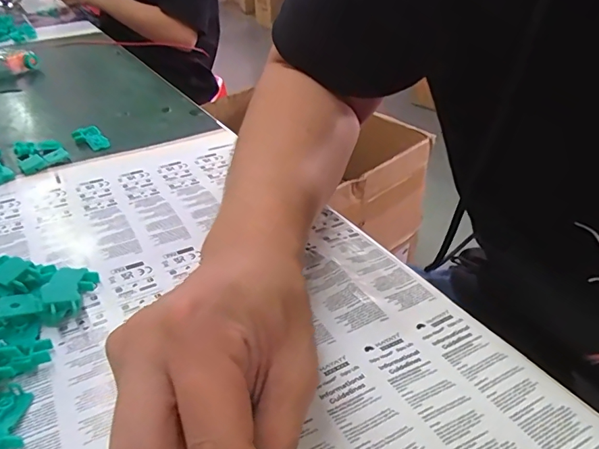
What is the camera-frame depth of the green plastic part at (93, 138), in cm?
45.6
